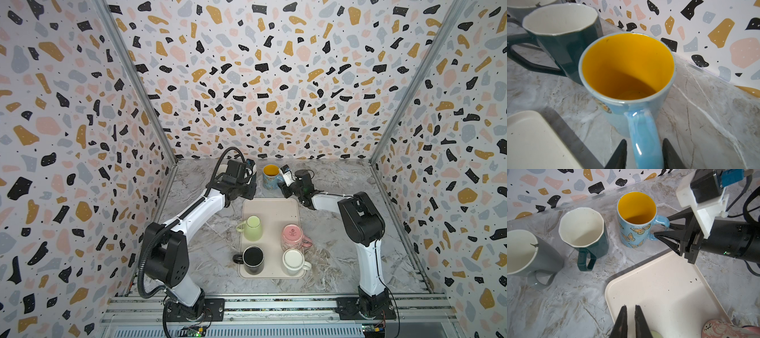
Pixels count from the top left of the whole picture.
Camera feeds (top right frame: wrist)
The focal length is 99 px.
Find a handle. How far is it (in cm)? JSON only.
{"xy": [644, 137], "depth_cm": 6.6}
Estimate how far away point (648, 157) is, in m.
0.062
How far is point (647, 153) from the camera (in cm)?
6.3
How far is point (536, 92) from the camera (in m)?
0.190
